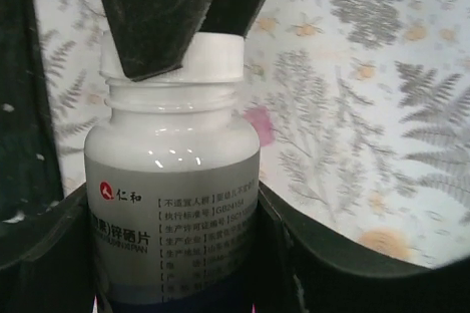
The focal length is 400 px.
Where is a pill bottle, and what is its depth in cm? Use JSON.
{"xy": [173, 158], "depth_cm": 9.4}
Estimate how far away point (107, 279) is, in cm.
10.7
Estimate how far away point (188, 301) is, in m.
0.101
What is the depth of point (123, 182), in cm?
9.6
